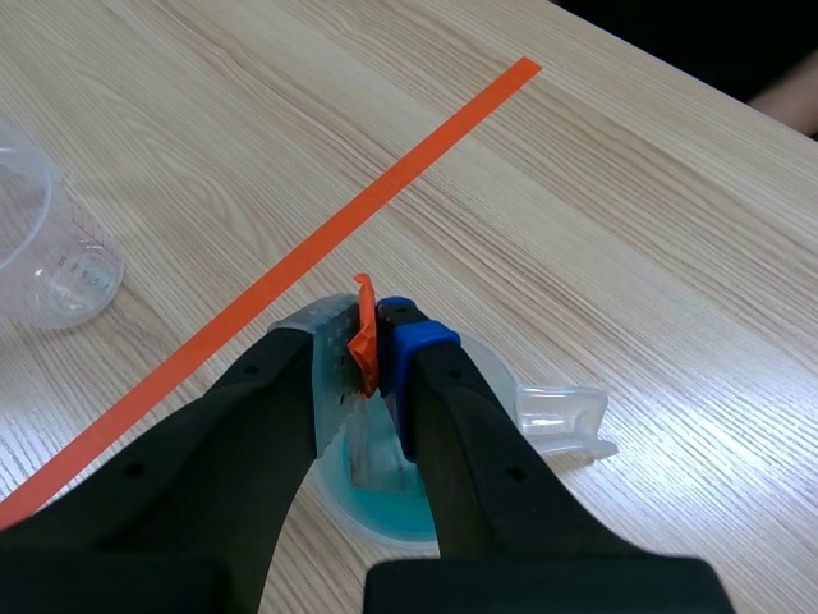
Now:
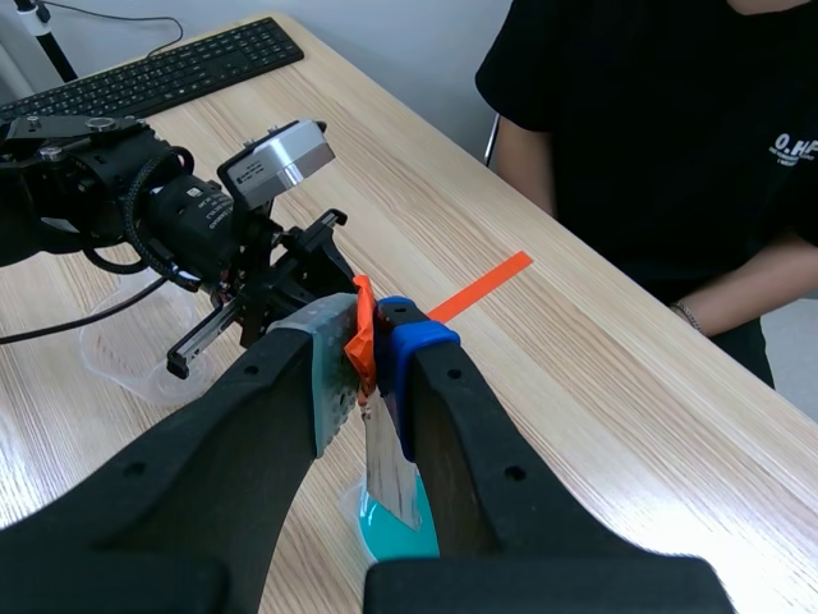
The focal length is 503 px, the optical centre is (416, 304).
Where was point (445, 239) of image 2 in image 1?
[416, 58]
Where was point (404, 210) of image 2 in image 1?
[357, 29]
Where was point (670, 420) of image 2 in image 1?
[761, 250]
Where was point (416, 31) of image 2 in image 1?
out of view
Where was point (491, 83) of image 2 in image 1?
out of view
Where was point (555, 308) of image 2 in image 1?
[579, 125]
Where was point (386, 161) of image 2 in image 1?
out of view
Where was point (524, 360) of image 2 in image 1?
[545, 198]
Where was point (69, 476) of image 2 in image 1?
out of view
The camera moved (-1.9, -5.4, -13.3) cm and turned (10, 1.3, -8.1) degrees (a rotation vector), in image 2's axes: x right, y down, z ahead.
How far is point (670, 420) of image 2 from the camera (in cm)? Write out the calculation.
Same point in image 1: (761, 250)
Lens distortion: small
Corrected for the turn = (761, 250) rotated by (-10, -1.3, 8.1) degrees = (744, 386)
Shift in x = 744 − 670 = 74 px
Pixels from centre = 744 − 416 = 328 px
Depth = (focal length × move right − pixels from centre × move ahead) ÷ shift = (503 × (-1.9) − 328 × (-13.3)) ÷ 74 = (-955.7 − (-4362.4)) ÷ 74 = 3406.7 ÷ 74 = 46.0 cm
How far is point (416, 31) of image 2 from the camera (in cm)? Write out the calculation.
Same point in image 1: out of view, so can't triangulate
Estimated depth ≈ 87.0 cm
